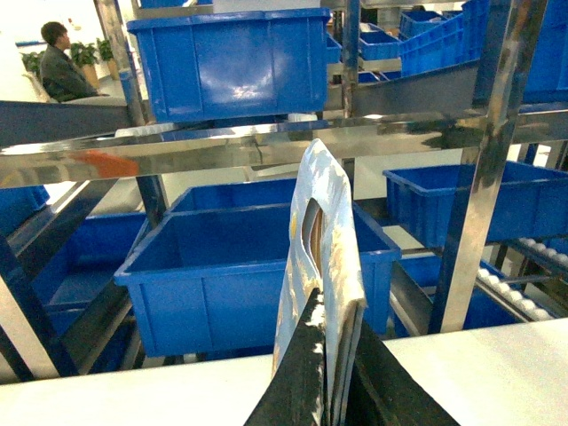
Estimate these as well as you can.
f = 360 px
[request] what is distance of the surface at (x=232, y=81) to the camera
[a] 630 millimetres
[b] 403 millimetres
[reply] [a]
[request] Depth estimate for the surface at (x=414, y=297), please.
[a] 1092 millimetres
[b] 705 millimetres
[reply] [b]
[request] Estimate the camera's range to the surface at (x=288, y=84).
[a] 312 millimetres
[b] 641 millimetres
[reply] [b]
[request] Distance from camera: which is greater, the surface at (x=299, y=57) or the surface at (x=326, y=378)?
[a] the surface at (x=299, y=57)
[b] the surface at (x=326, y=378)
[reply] [a]
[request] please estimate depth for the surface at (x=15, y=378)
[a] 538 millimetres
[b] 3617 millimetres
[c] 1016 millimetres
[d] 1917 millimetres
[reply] [a]
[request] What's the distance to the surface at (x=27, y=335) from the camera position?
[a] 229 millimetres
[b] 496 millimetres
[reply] [b]
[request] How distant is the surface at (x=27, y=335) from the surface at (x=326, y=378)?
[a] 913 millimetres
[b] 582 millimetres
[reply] [b]
